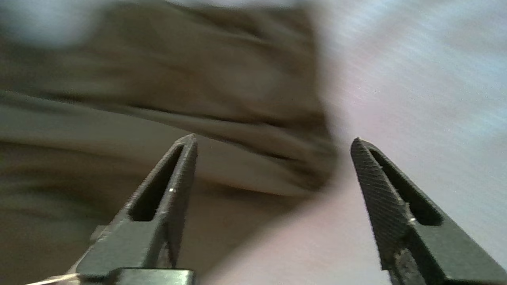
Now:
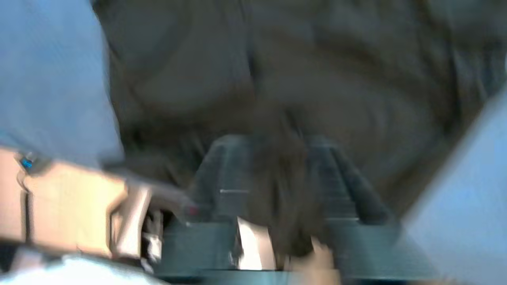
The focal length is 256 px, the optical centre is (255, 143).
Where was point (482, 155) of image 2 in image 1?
[344, 232]
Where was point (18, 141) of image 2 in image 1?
out of view
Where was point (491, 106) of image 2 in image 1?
[329, 184]
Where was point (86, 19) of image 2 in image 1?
out of view
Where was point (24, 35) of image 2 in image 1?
out of view
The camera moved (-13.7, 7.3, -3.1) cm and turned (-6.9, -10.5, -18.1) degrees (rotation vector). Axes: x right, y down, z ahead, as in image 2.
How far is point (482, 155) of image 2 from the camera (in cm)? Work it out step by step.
Match in image 1: (344, 232)
Lens distortion: small
Corrected for the turn = (344, 232) rotated by (6.9, 10.5, 18.1) degrees = (365, 235)
Shift in x = 365 − 482 = -117 px
Pixels from centre = 365 − 255 = 110 px
Depth = (focal length × move right − pixels from centre × move ahead) / shift = (256 × (-13.7) − 110 × (-3.1)) / (-117) = (-3507.2 − (-341)) / (-117) = -3166.2 / (-117) = 27.1 cm
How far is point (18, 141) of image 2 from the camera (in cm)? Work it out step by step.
Match in image 1: out of view, so can't triangulate
Depth by eye ≈ 39.9 cm
